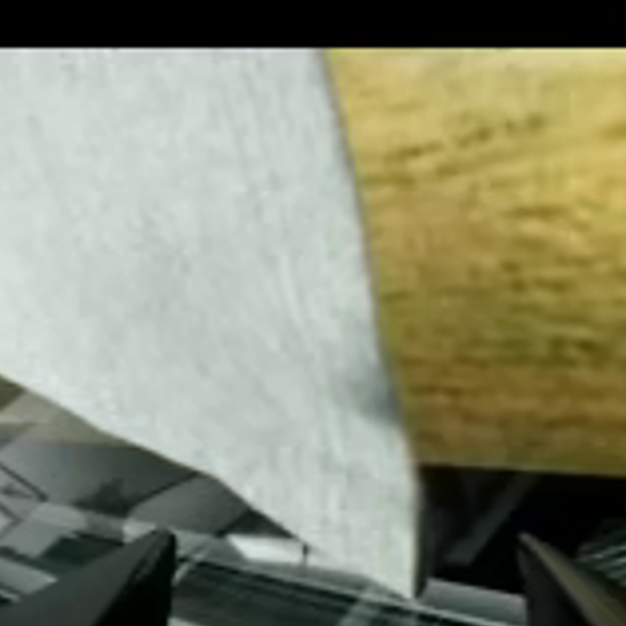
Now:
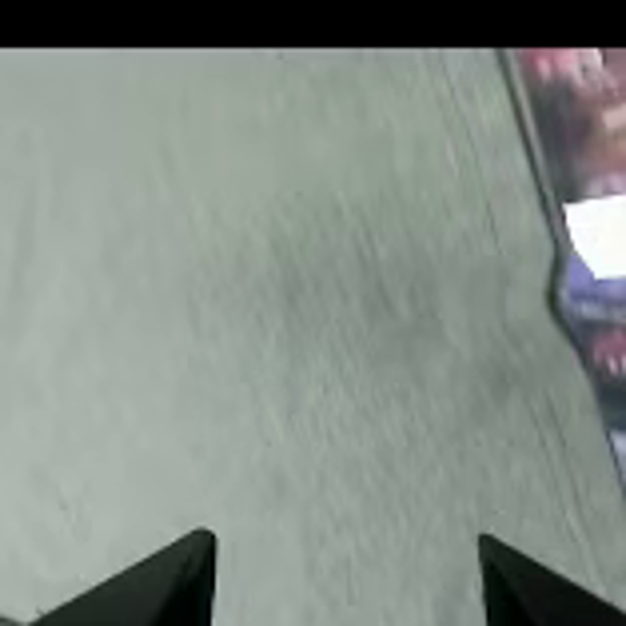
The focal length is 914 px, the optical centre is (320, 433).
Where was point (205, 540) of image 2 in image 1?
on the gripper
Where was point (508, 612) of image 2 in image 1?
on the gripper
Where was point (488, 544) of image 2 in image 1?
on the gripper
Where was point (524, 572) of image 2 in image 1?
on the gripper
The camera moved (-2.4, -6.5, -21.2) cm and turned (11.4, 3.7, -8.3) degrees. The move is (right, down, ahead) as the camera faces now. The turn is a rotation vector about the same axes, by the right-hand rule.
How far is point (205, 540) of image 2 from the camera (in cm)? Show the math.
Same point in image 1: it moves with the camera, so can't triangulate
Estimated depth: about 15.9 cm
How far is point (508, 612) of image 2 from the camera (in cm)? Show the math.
Same point in image 1: it moves with the camera, so can't triangulate
Estimated depth: about 14.2 cm
